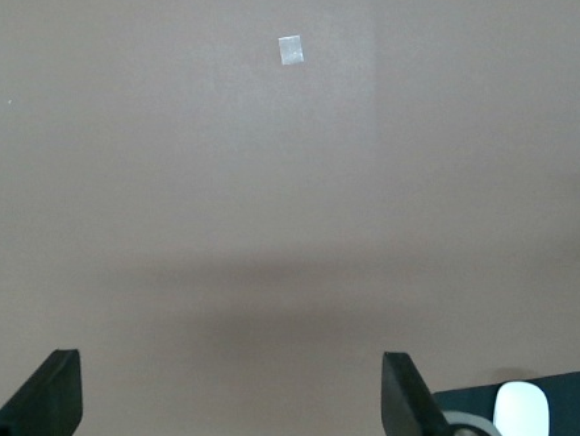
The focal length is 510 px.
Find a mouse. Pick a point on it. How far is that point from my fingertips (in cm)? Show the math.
Where the fingertips would meet: at (232, 363), depth ≈ 16.4 cm
Mouse: at (521, 408), depth ≈ 56.3 cm
Forward = object depth − fingertip depth = 56.3 − 16.4 = 39.9 cm
Right of the fingertips ≈ 29.7 cm
Down from the fingertips ≈ 20.3 cm
Straight-line distance = √(forward² + right² + down²) = √(39.9² + 29.7² + 20.3²) = 53.7 cm
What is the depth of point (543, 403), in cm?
56.3
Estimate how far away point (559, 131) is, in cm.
55.7
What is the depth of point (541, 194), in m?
0.561
